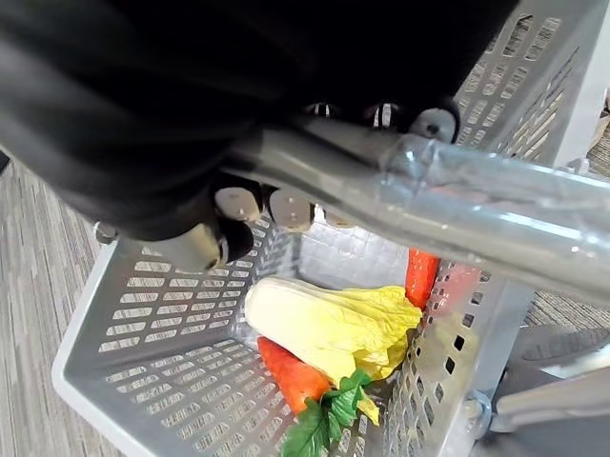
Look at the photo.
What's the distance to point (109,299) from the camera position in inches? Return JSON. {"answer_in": 9.4}
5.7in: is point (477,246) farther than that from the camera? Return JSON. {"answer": false}
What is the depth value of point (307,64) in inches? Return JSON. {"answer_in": 2.4}
